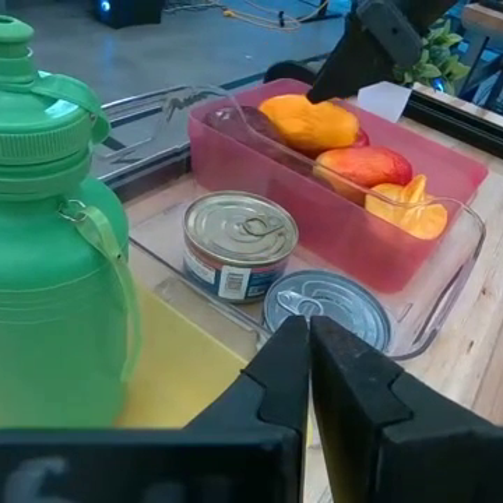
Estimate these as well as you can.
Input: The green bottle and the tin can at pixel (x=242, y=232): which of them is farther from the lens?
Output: the tin can
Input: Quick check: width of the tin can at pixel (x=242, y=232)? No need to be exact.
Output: 8 centimetres
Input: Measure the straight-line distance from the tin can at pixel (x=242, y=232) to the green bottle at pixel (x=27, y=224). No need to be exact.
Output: 19 centimetres
